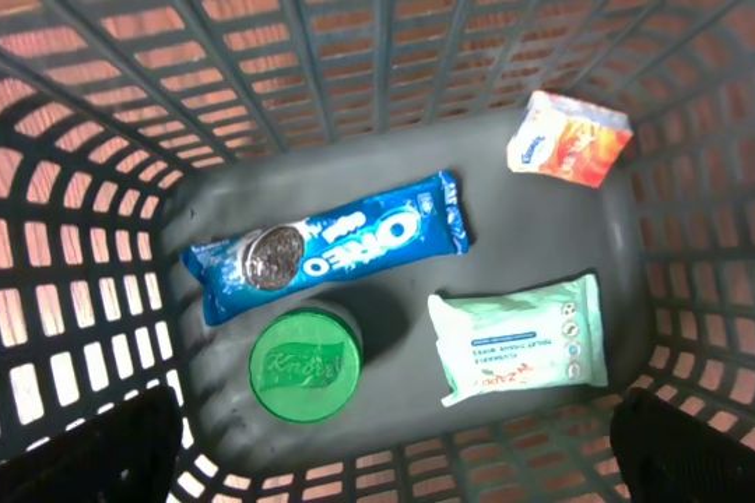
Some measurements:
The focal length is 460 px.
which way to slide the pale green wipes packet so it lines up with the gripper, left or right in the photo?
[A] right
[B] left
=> B
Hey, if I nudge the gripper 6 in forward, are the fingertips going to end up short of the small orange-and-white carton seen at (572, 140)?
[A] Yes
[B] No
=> A
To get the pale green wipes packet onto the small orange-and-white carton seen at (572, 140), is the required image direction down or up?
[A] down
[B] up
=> B
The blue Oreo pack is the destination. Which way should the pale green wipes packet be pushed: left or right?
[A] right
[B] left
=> B
